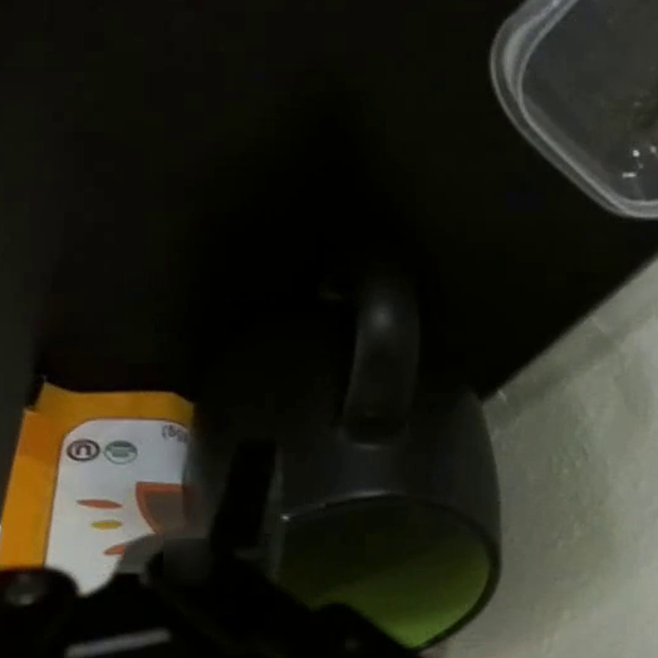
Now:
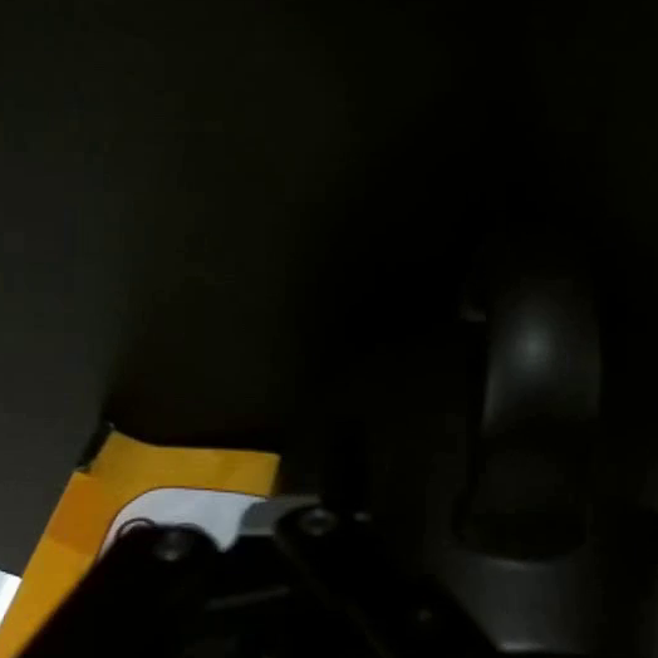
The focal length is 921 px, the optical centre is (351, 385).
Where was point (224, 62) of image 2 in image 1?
[163, 127]
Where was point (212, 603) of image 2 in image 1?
on the gripper
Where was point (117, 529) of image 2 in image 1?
[66, 448]
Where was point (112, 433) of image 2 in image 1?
[45, 383]
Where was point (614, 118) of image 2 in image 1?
[416, 179]
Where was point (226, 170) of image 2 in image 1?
[156, 197]
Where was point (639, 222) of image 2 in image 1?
[430, 244]
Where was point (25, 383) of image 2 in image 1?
out of view
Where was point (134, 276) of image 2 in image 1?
[78, 267]
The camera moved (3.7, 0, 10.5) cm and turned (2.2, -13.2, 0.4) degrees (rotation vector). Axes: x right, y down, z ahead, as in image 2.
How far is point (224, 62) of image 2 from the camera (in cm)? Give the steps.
Match in image 1: (163, 127)
Lens distortion: small
Corrected for the turn = (163, 127) rotated by (-2.2, 13.2, -0.4) degrees = (377, 170)
Parallax in x = 377 − 224 = 153 px
Pixels from centre = 377 − 351 = 26 px
Depth = (focal length × move right − pixels from centre × move ahead) ÷ parallax = (921 × 3.7 − 26 × 10.5) ÷ 153 = (3407.7 − 273) ÷ 153 = 3134.7 ÷ 153 = 20.5 cm
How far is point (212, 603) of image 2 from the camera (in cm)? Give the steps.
Match in image 1: it moves with the camera, so can't triangulate
Depth by eye ≈ 11.5 cm
